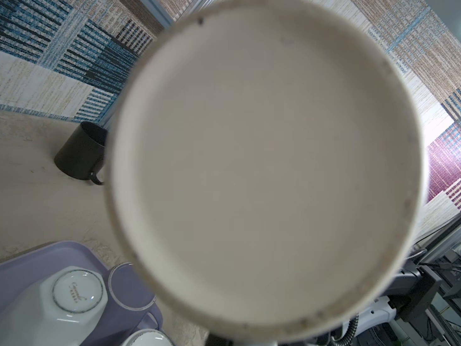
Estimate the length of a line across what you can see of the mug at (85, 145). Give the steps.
Physical size ≈ 12.4 cm
Edges: (76, 178), (92, 122)
Size in pixels = √((92 - 76)² + (178 - 122)²) = 58 px
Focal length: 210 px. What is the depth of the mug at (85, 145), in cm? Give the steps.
Distance from the camera = focal length × physical size / size in pixels = 210 × 12.4 / 58 = 44.9 cm
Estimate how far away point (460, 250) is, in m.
0.648
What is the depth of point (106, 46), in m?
0.550
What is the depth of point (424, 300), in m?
0.374
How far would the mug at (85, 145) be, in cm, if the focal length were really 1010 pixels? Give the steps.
Distance from the camera = focal length × physical size / size in pixels = 1010 × 12.4 / 58 = 215.9 cm
